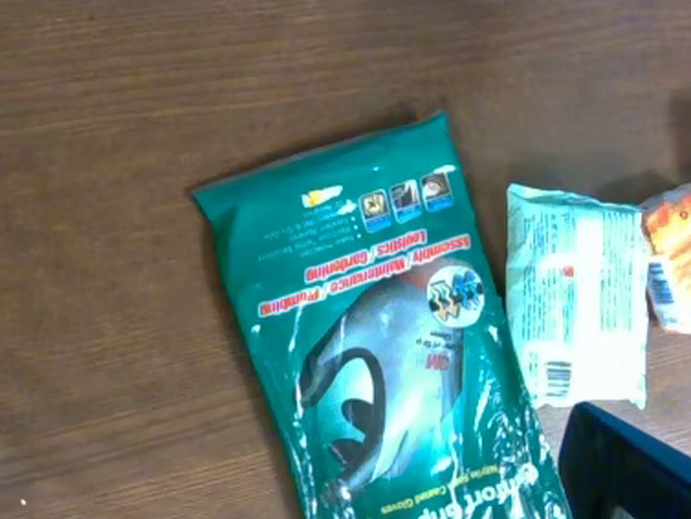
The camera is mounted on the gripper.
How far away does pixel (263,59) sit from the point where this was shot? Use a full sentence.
The depth of pixel (263,59) is 31.6 cm.
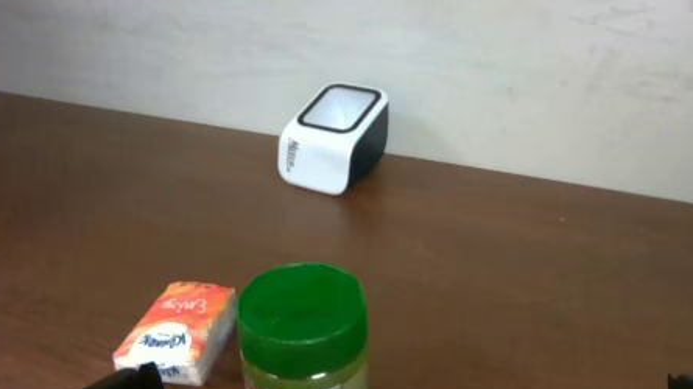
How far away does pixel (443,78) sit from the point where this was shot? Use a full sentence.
The depth of pixel (443,78) is 59.9 cm.
